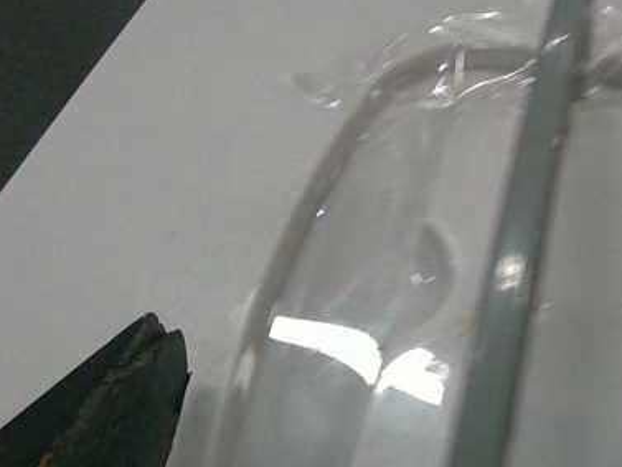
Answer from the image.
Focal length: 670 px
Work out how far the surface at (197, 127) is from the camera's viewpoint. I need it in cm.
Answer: about 15.4 cm
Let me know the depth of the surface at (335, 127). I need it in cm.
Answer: about 14.7 cm
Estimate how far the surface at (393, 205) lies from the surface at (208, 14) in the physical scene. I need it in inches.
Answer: about 3.1 in
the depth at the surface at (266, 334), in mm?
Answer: about 126 mm
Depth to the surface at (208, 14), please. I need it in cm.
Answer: about 17.6 cm
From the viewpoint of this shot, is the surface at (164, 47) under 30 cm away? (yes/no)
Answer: yes
